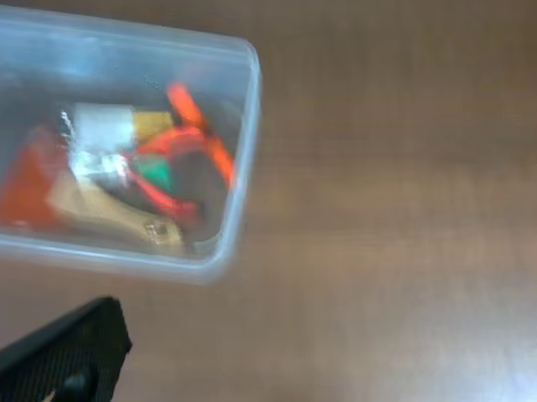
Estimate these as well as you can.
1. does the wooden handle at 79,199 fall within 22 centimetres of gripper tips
No.
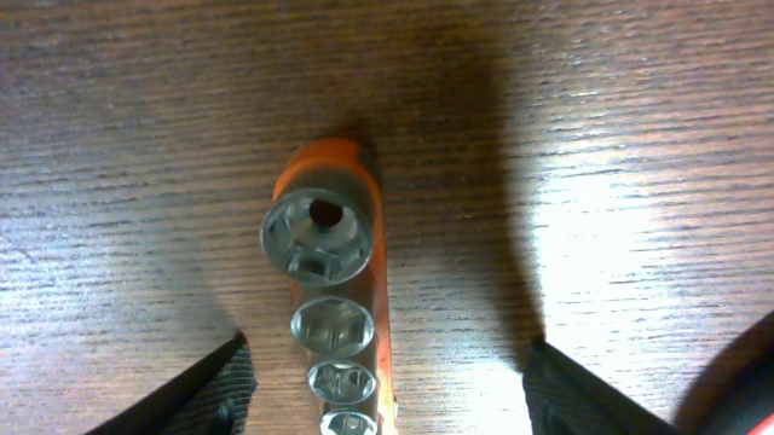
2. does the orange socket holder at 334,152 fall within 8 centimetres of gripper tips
Yes.
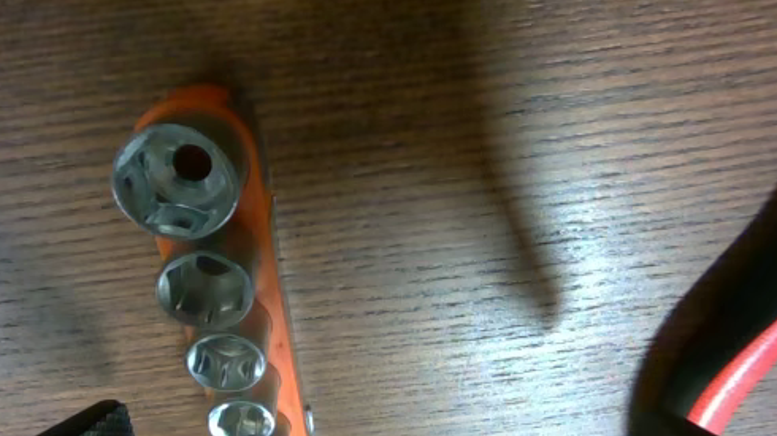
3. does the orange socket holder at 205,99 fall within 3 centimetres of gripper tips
No.
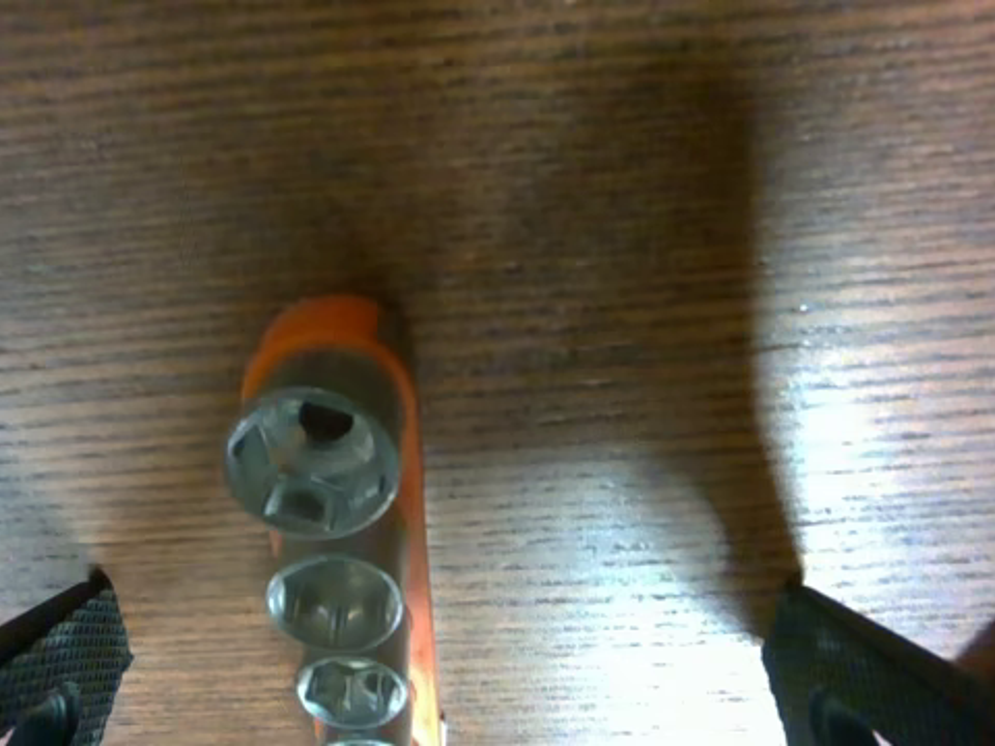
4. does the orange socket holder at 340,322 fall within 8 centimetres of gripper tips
Yes.
